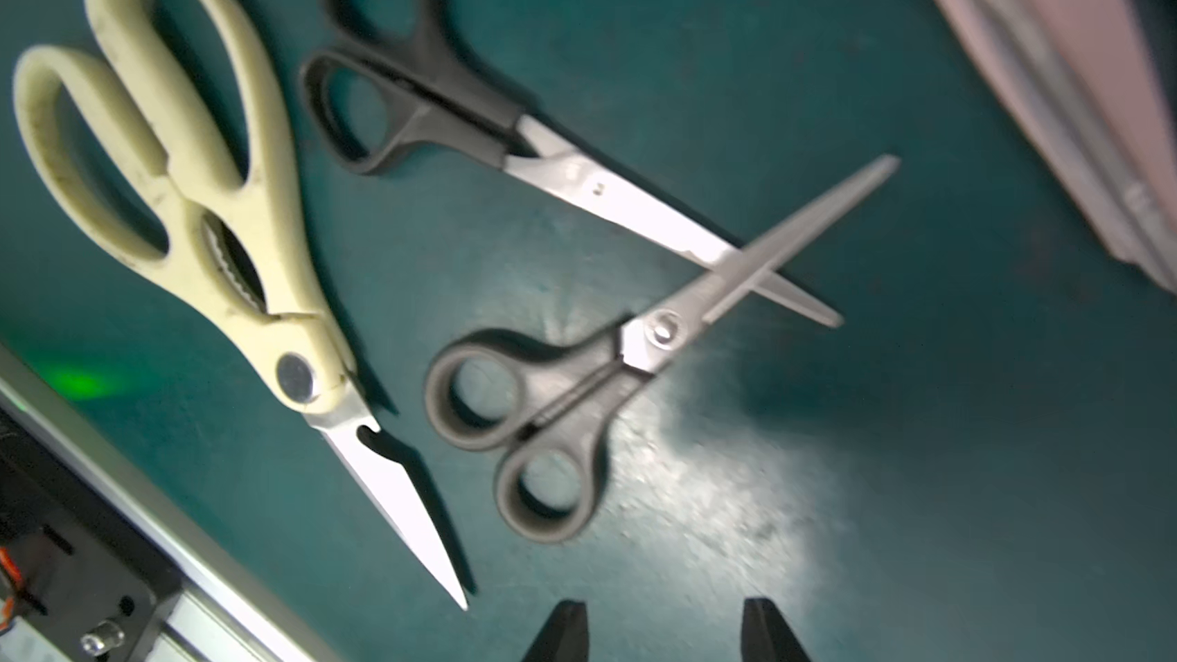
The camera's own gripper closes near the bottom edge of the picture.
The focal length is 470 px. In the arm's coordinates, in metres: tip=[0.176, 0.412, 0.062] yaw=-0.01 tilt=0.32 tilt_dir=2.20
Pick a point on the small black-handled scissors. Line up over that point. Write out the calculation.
Small black-handled scissors: pixel (575, 388)
Where the gripper would land: (678, 516)
Error right in the image ~ -0.029 m
Error up in the image ~ 0.038 m
Image right, in the arm's axes = (cos(yaw), sin(yaw)) = (cos(-0.01), sin(-0.01)) = (1.000, -0.010)
Image up, in the arm's axes = (-sin(yaw), cos(yaw)) = (0.010, 1.000)
Move = error right * image right + error up * image up = -0.029 * (1.000, -0.010) + 0.038 * (0.010, 1.000) = (-0.029, 0.038) m
New position = tip + move = (0.176, 0.412) + (-0.029, 0.038) = (0.147, 0.450) m
Length of the move = sqrt((-0.029)**2 + 0.038**2) = 0.048 m
Lined up before the move (within 0.02 m)? 0.048 >= 0.02, so no
